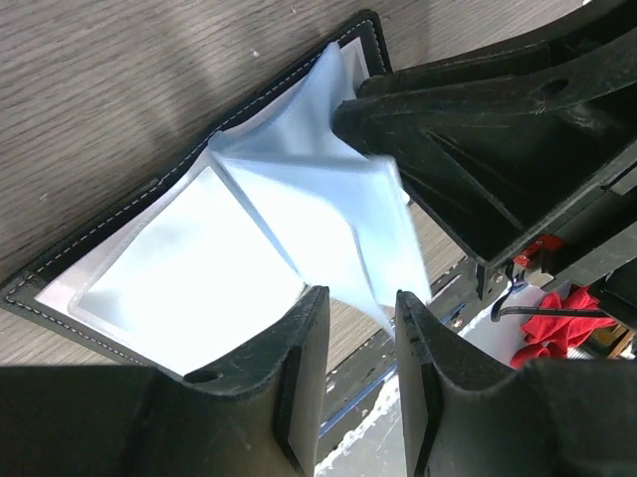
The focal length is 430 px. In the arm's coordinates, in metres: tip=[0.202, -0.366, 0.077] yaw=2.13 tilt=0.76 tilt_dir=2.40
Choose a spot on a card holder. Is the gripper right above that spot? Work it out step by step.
Card holder: pixel (17, 292)
Spot straight below the gripper: (301, 245)
Error right in the image: about -0.086 m
Error up in the image: about 0.013 m (measured parallel to the ground, though from here the point appears below the landing spot)
Image right, in the arm's axes = (cos(yaw), sin(yaw)) = (cos(2.13), sin(2.13)) = (-0.531, 0.848)
Image up, in the arm's axes = (-sin(yaw), cos(yaw)) = (-0.848, -0.531)
Move = error right * image right + error up * image up = -0.086 * (-0.531, 0.848) + 0.013 * (-0.848, -0.531) = (0.035, -0.080) m
Target = tip + move = (0.202, -0.366) + (0.035, -0.080) = (0.237, -0.446) m
Length of the move = sqrt(0.035^2 + (-0.080)^2) = 0.087 m
Lined up (within 0.02 m)? 0.087 >= 0.02, so no
